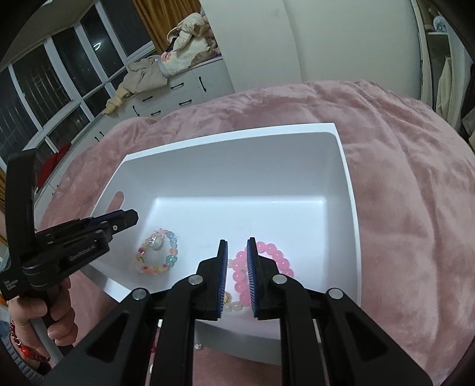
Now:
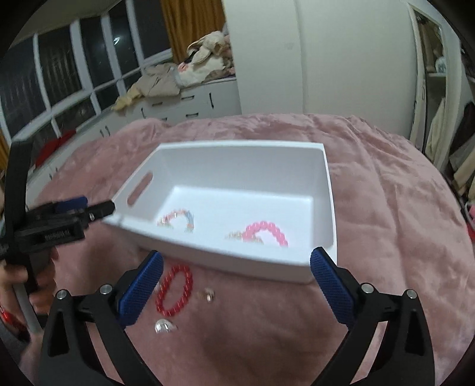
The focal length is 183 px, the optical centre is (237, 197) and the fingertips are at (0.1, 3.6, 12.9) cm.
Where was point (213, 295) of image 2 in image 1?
[202, 346]
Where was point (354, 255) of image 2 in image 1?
[383, 284]
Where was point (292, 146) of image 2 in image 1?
[294, 132]
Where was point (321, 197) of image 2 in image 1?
[337, 198]
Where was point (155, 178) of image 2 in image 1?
[127, 196]
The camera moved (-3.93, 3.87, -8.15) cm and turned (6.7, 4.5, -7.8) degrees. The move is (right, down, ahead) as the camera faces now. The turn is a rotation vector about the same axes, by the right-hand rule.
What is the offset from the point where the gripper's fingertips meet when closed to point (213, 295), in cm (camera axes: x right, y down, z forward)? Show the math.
Match in image 1: (202, 346)
Lens distortion: too large to triangulate
Depth by eye ≈ 20.6 cm
Right of the camera ≈ -3.0 cm
Down from the camera ≈ 12.4 cm
Offset = (right, down, depth) - fingertips = (-3.0, 12.4, 20.6) - (0.1, 3.6, 12.9) = (-3.1, 8.8, 7.7) cm
Between the fingers? no
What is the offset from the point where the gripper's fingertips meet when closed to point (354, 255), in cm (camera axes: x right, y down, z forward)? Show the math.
Match in image 1: (383, 284)
Lens distortion: too large to triangulate
Depth by eye ≈ 20.2 cm
Right of the camera ≈ 15.9 cm
Down from the camera ≈ 7.8 cm
Offset = (right, down, depth) - fingertips = (15.9, 7.8, 20.2) - (0.1, 3.6, 12.9) = (15.8, 4.2, 7.3) cm
Between the fingers? no
